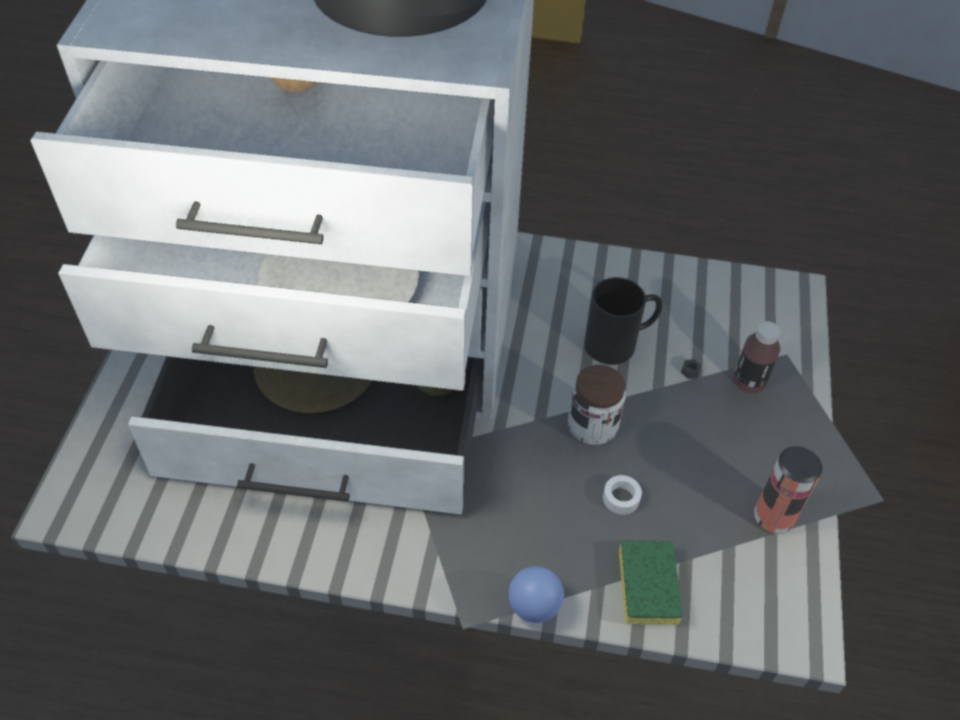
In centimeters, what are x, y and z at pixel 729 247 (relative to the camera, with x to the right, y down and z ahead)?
(73.1, -33.0, 294.7)

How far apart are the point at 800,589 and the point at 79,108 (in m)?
1.001

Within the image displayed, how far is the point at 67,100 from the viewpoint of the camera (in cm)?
330.1

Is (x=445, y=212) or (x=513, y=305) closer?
(x=445, y=212)

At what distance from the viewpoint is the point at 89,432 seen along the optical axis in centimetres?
138.6

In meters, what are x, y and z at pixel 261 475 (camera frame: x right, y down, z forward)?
(-0.280, 0.148, 1.290)

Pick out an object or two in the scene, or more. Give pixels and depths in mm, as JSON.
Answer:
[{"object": "ball", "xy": [536, 594], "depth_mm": 1183}, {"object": "can", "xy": [787, 489], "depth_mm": 1228}]

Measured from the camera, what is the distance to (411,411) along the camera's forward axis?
55.13 inches

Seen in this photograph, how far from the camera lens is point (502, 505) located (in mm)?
1329

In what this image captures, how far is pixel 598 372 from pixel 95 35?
2.379 ft

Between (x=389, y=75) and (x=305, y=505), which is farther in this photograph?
(x=305, y=505)

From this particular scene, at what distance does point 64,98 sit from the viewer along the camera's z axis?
130.20 inches

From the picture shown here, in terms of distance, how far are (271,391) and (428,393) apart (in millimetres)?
218

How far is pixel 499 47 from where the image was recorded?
1.017m

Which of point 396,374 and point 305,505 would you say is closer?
point 396,374

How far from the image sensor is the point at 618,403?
1333 millimetres

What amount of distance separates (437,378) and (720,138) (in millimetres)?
2442

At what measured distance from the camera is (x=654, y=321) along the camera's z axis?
1486 mm
